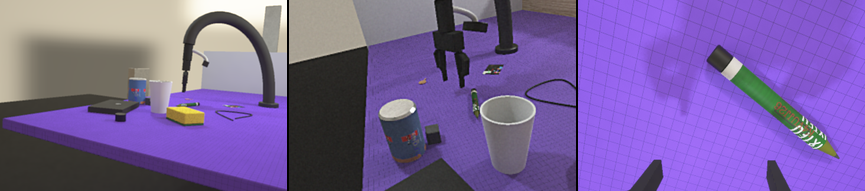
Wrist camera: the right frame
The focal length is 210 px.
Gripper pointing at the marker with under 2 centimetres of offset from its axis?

No.

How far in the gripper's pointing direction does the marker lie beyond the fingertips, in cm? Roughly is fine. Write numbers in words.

Four centimetres.

